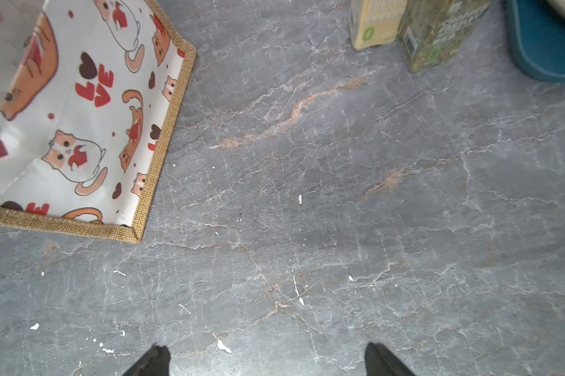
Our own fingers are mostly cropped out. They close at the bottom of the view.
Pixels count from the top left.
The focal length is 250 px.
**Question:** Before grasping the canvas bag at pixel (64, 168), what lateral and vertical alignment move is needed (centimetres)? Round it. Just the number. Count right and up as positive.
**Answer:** -15, 4

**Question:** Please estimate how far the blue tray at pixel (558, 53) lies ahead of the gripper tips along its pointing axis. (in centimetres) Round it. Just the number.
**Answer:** 18

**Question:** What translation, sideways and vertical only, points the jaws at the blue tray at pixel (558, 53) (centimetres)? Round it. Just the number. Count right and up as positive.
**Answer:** 24, 11

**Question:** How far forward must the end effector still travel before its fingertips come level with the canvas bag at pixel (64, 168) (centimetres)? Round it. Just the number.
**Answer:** 11

